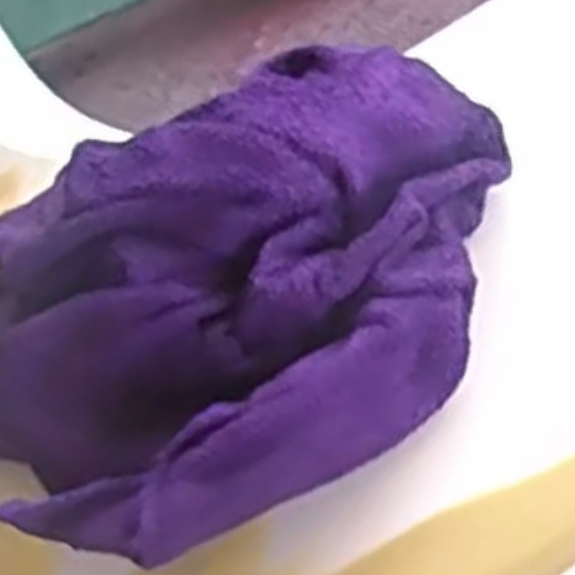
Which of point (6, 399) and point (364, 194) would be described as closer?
point (364, 194)

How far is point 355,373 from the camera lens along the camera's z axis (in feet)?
1.12

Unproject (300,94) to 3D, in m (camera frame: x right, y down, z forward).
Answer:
(0.004, -0.055, 0.348)

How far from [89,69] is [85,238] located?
9.56 inches

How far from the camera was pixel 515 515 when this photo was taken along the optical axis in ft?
1.14

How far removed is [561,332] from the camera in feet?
1.20

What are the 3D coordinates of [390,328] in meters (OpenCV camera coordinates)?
(0.029, 0.012, 0.345)

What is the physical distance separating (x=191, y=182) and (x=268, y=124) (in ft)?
0.09

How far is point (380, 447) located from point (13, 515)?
0.360 ft

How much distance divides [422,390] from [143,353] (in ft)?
0.27

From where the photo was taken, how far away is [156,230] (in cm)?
35.1

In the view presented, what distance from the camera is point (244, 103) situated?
346mm

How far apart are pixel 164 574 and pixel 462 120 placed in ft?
0.55

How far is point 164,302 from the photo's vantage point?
0.36 m

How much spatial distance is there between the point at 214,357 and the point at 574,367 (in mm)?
107

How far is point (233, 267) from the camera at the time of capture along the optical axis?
0.35 metres

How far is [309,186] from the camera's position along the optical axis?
1.147 ft

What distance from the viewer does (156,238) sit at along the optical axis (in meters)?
0.35

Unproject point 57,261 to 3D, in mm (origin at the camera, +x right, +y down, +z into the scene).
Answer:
(-68, -8, 364)

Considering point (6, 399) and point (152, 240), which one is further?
point (6, 399)
